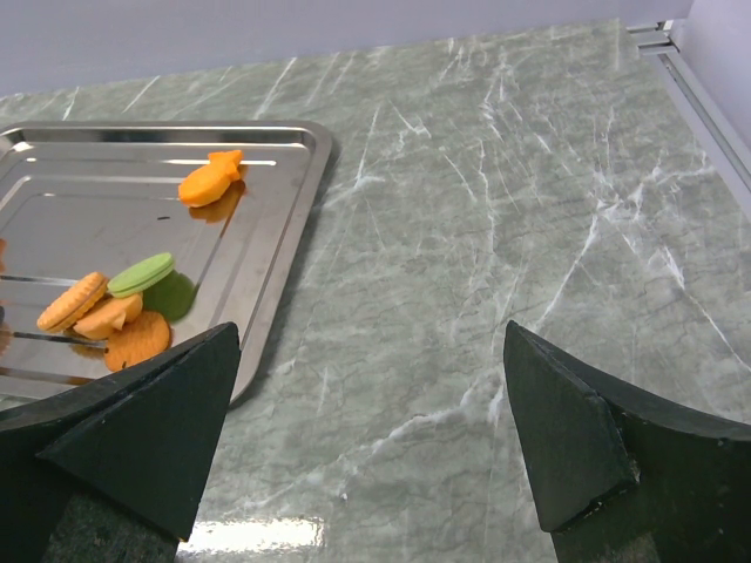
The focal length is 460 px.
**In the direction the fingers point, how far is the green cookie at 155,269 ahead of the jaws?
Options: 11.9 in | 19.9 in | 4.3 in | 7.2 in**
4.3 in

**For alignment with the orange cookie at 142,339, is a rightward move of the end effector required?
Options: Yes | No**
No

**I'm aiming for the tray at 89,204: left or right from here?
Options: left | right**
left

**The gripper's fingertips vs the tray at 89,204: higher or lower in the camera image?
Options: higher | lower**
lower

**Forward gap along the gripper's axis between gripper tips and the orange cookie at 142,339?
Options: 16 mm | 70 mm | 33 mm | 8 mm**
70 mm

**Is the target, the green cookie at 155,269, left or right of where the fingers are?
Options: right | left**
left

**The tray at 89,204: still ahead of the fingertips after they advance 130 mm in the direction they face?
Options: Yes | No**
Yes

